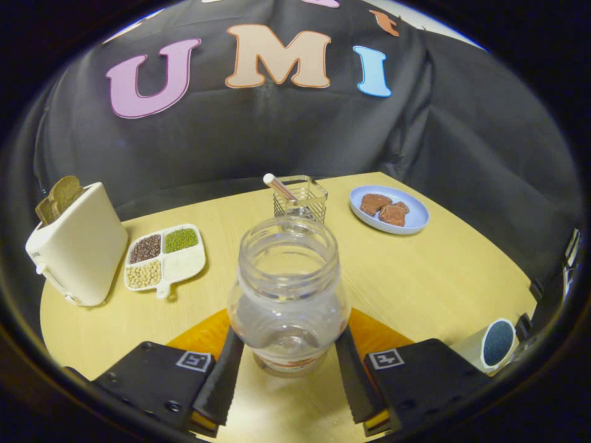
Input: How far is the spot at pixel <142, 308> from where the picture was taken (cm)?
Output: It's about 19.5 centimetres away.
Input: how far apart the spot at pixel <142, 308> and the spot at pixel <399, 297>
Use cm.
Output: Close to 36.8 centimetres.
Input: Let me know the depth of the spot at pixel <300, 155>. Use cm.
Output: I'd say 59.4 centimetres.
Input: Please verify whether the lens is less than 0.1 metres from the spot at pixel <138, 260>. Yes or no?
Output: No.
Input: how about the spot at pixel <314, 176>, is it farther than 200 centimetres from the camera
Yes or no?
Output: No.
